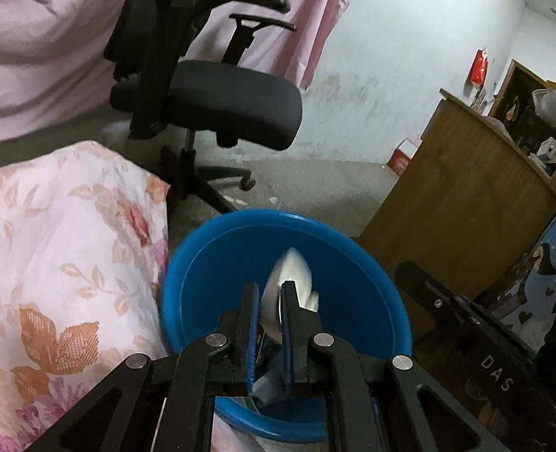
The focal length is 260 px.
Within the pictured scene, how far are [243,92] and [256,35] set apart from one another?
1.711ft

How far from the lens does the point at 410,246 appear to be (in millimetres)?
646

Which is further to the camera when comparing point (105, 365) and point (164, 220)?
point (164, 220)

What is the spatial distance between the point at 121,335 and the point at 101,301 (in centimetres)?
2.4

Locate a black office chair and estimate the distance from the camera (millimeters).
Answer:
[214,99], 413 millimeters

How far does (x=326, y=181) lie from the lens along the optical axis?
1414 millimetres

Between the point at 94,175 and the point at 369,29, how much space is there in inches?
55.45

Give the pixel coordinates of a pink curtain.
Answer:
(12,44)

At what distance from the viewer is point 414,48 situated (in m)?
1.194

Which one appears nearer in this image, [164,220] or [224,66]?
[164,220]

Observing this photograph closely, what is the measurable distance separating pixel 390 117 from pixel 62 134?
1875 mm

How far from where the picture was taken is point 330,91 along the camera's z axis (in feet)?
3.946

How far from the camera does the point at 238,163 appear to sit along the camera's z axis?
1.224 meters

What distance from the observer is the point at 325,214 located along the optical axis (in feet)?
3.938

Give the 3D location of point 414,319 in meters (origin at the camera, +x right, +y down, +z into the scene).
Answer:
(0.412, 0.277, 0.663)

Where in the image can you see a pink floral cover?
[33,255]

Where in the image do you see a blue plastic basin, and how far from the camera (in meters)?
(222, 260), 0.302 meters

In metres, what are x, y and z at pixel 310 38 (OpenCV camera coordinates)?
(0.134, -0.714, 0.798)

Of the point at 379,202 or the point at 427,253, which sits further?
the point at 379,202

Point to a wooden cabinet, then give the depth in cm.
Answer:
[467, 175], 48.7 cm

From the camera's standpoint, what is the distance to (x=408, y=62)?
126.8 cm

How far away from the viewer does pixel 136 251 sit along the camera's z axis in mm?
188
